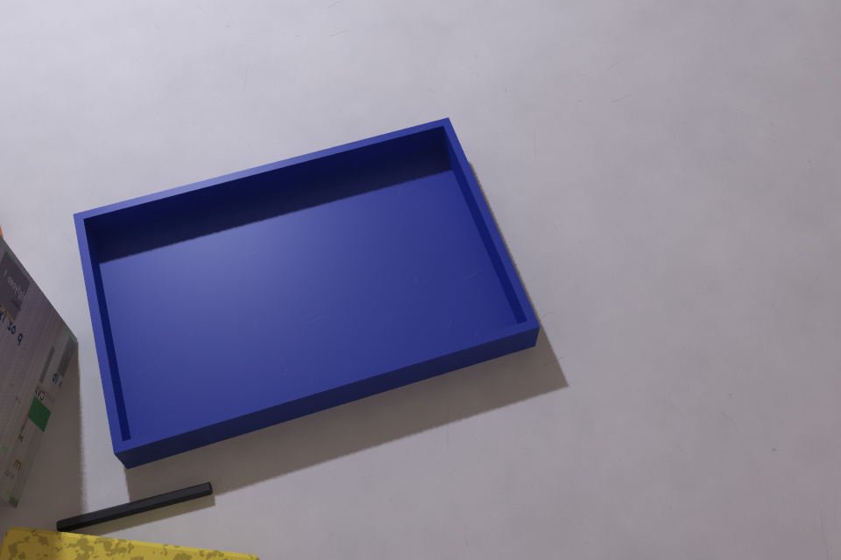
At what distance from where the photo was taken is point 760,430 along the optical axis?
17.43 inches

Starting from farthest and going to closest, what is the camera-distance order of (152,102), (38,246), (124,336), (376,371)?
1. (152,102)
2. (38,246)
3. (124,336)
4. (376,371)

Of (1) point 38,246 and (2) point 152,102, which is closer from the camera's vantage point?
(1) point 38,246

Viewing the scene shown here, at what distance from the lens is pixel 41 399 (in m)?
0.43

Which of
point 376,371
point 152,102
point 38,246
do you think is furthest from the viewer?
point 152,102

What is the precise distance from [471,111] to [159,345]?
22.0cm

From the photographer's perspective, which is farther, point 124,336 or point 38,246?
point 38,246

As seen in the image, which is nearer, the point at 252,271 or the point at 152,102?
the point at 252,271

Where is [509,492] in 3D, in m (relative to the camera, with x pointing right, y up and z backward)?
(0.041, -0.098, -0.428)

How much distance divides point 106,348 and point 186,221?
8.9 centimetres

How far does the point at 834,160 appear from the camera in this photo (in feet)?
1.71

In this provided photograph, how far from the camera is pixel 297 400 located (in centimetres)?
42.8

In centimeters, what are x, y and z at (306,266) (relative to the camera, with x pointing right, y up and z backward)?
(-6.0, 0.7, -48.4)

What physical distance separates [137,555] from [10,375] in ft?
0.32

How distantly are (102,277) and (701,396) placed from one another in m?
0.31

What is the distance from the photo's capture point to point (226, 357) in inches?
18.04

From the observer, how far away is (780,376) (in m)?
0.46

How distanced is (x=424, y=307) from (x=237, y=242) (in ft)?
0.35

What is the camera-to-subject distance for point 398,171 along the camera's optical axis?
514mm

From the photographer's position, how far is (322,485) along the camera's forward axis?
1.409 feet

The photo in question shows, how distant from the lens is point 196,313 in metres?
0.47

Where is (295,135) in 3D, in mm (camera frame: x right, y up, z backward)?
(-71, 83, -530)

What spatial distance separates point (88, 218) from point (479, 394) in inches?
8.64
